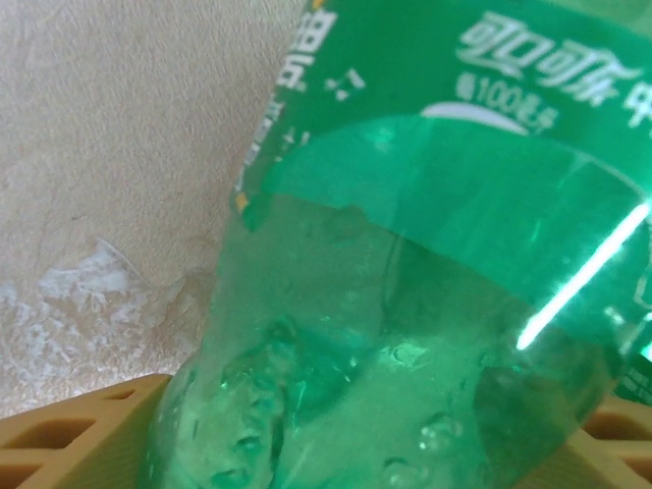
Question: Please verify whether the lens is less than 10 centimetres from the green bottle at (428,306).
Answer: Yes

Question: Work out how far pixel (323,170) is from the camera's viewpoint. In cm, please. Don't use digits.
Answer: Seven centimetres

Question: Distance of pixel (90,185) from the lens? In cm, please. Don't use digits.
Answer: Nine centimetres

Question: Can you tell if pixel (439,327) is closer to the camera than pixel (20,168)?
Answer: Yes

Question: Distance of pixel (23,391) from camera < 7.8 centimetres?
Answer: No

